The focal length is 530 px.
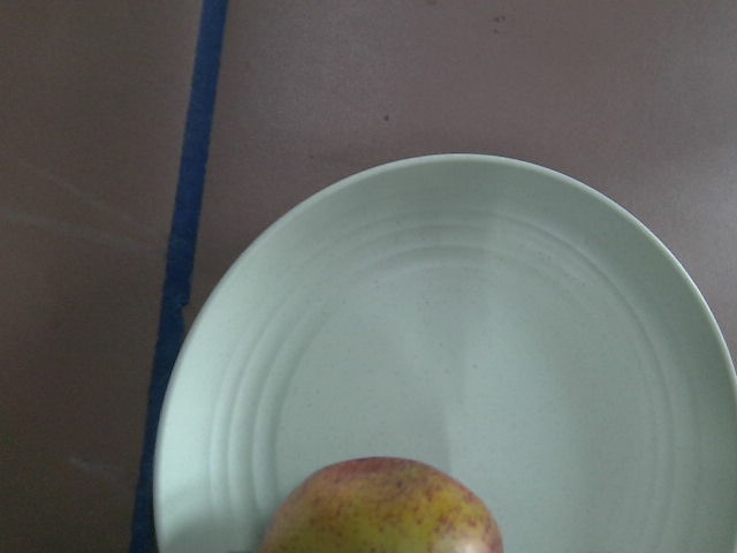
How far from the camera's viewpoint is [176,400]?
0.176 metres

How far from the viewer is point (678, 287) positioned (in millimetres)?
219

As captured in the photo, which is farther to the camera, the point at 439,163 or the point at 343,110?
the point at 343,110

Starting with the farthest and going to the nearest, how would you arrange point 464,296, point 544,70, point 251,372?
point 544,70
point 464,296
point 251,372

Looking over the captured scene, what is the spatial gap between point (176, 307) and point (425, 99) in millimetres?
137

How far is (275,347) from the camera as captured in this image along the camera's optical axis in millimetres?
199

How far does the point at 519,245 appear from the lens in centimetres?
22.5

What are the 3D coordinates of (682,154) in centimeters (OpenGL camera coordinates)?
(15.3, 5.9, -26.1)

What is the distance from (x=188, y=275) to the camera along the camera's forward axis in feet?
0.680

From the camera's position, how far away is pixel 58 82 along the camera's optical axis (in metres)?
0.204

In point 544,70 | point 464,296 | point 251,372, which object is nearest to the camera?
point 251,372

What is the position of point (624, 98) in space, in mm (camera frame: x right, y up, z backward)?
(123, 85, -257)

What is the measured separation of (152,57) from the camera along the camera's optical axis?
21.3 centimetres

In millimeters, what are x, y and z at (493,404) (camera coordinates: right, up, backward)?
(51, -54, -220)

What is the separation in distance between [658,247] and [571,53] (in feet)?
0.339

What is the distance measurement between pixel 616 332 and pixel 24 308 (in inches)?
9.27

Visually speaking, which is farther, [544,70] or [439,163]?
[544,70]

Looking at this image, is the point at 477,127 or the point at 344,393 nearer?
the point at 344,393

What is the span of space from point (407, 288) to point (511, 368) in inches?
2.21

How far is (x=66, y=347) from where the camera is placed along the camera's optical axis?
7.72 inches

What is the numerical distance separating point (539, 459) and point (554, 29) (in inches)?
7.74

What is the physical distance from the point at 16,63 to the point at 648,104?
0.277m

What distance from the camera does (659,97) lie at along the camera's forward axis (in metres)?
0.261
